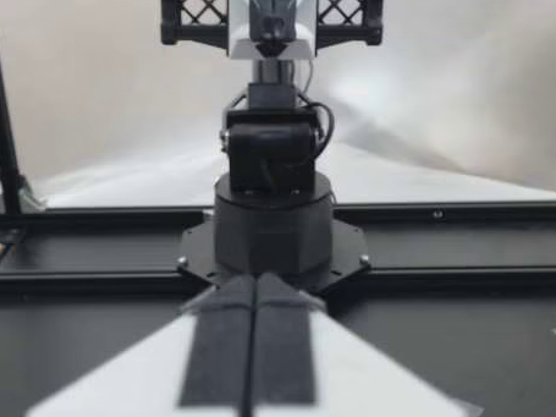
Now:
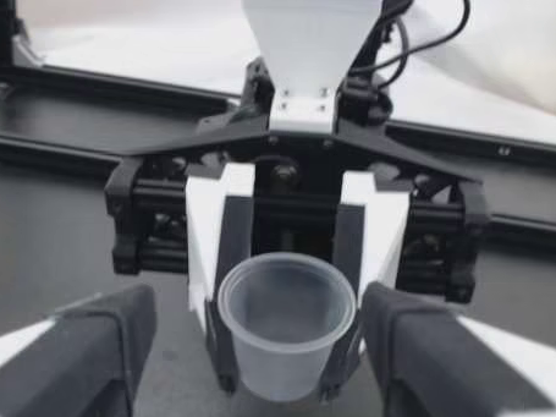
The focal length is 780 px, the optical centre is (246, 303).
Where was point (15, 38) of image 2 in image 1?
[20, 191]
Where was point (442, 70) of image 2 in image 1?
[378, 154]
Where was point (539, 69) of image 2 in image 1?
[458, 140]
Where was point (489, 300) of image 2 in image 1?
[438, 337]
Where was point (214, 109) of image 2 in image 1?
[192, 222]
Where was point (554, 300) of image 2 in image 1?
[491, 328]
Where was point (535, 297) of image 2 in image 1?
[476, 328]
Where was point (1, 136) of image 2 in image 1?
[26, 274]
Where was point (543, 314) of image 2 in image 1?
[483, 341]
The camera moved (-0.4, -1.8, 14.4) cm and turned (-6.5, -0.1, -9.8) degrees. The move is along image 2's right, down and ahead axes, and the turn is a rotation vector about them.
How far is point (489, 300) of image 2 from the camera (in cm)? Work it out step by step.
Match in image 1: (438, 337)
Lens distortion: small
With the camera's turn undone = (438, 337) rotated by (6.5, 0.1, 9.8) degrees = (438, 281)
Disparity in x = 438 - 489 = -51 px
Pixels from centre = 438 - 246 = 192 px
Depth = (focal length * move right - pixels from centre * move ahead) / disparity = (780 * (-0.4) - 192 * 14.4) / (-51) = (-312 - 2764.8) / (-51) = -3076.8 / (-51) = 60.3 cm
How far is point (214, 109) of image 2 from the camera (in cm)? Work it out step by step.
Match in image 1: (192, 222)
Lens distortion: small
With the camera's turn undone = (192, 222) rotated by (6.5, 0.1, 9.8) degrees = (215, 123)
Disparity in y = 123 - 109 = 14 px
Pixels from centre = 123 - 303 = -180 px
Depth = (focal length * move down - pixels from centre * move ahead) / disparity = (780 * (-1.8) - (-180) * 14.4) / 14 = (-1404 - (-2592)) / 14 = 1188 / 14 = 84.9 cm
